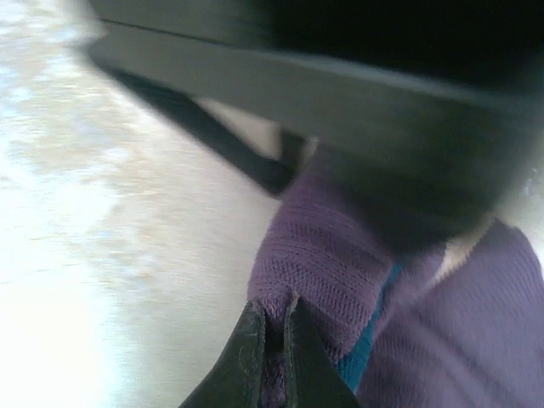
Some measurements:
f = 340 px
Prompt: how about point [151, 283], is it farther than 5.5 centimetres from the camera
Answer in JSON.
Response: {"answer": true}

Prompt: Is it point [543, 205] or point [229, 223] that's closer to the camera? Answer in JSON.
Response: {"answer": "point [229, 223]"}

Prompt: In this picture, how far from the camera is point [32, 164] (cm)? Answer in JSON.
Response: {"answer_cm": 11.9}

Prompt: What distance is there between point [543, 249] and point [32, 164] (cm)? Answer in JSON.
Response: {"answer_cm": 21.1}

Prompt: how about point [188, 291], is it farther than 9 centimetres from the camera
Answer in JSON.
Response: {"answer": true}

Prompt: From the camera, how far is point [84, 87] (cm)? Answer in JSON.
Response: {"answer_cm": 13.3}

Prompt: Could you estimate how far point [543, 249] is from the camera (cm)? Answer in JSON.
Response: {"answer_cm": 14.7}

